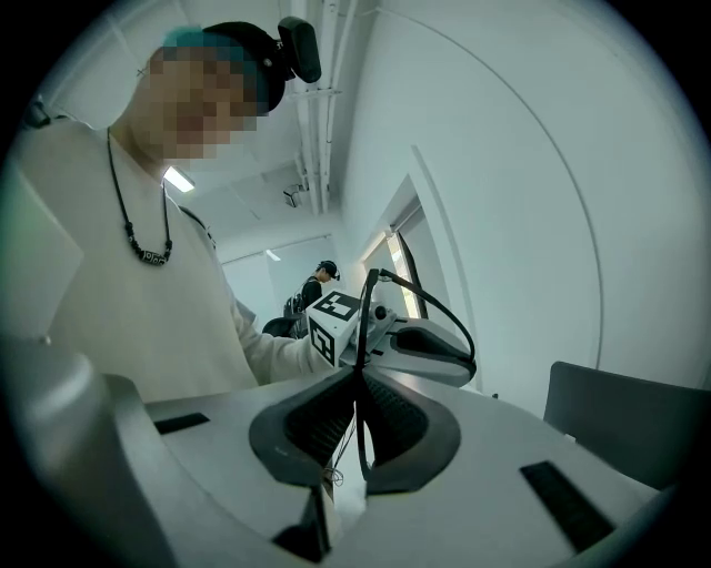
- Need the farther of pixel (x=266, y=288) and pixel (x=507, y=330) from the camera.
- Pixel (x=266, y=288)
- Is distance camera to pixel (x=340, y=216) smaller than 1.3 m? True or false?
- False
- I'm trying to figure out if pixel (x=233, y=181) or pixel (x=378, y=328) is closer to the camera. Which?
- Pixel (x=378, y=328)
